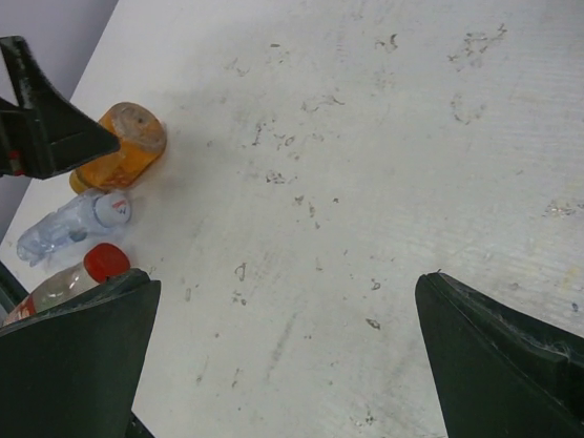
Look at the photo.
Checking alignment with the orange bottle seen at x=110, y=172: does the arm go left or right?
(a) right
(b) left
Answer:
(b) left
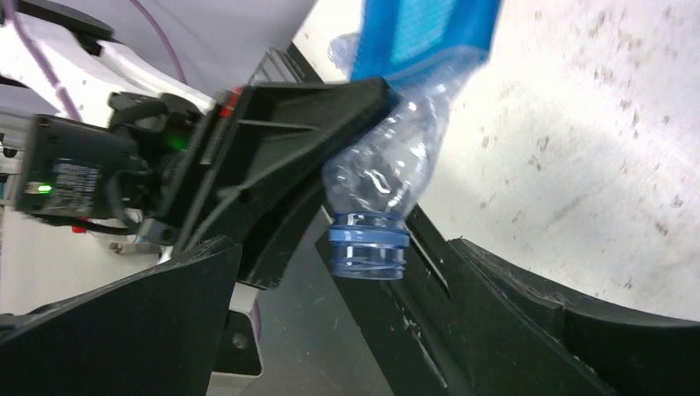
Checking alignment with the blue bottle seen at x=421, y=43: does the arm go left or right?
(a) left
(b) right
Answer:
(b) right
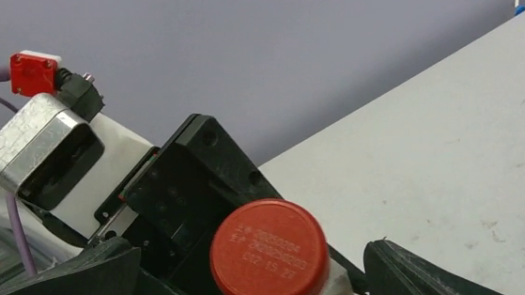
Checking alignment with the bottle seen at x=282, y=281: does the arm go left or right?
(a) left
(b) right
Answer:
(b) right
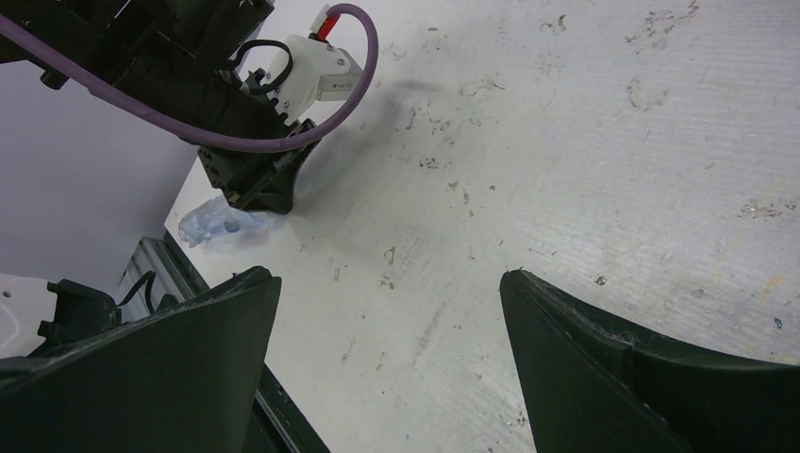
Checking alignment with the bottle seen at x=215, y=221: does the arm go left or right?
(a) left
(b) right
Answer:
(a) left
